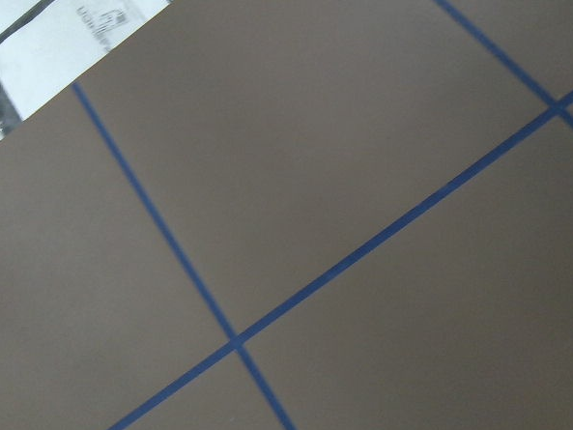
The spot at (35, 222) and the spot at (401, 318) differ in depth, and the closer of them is the spot at (401, 318).
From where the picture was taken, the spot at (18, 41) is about 76.9cm away.
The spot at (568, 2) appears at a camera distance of 45.4cm.
